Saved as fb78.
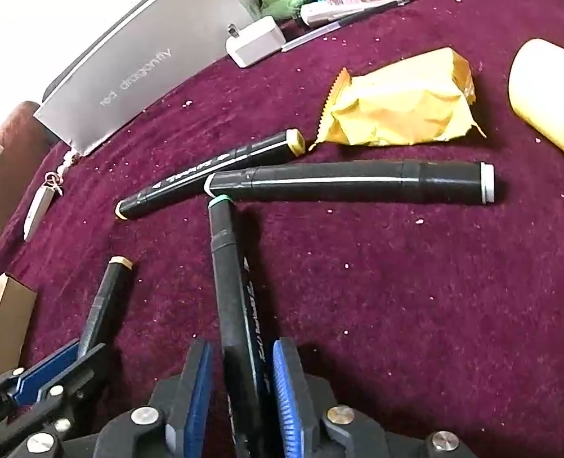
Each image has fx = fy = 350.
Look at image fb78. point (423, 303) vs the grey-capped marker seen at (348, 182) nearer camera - Point (423, 303).
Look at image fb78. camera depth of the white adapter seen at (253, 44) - 271 millimeters.
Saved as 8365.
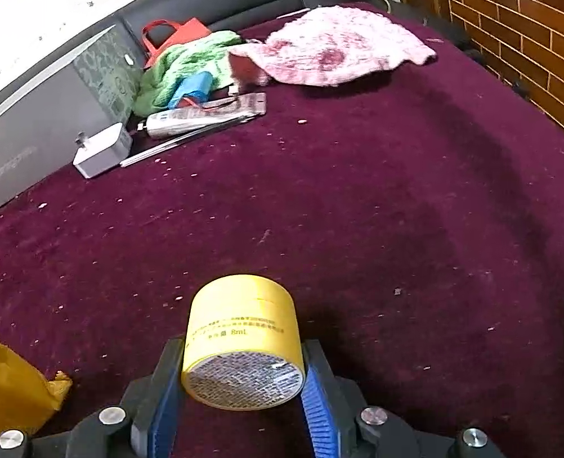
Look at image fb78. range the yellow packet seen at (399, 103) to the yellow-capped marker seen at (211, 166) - 110 millimeters.
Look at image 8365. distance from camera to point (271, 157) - 219 millimeters.
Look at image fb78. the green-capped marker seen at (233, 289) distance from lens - 135 millimeters.
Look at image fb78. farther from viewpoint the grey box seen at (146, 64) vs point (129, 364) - The grey box seen at (146, 64).
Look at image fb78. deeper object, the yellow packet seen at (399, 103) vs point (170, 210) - Point (170, 210).
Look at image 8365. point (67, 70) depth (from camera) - 249 millimeters.
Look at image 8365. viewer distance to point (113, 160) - 274 millimeters.
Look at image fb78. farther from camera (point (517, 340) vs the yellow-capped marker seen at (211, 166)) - The yellow-capped marker seen at (211, 166).
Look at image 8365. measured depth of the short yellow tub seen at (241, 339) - 95 millimeters.
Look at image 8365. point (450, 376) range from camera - 105 millimeters.
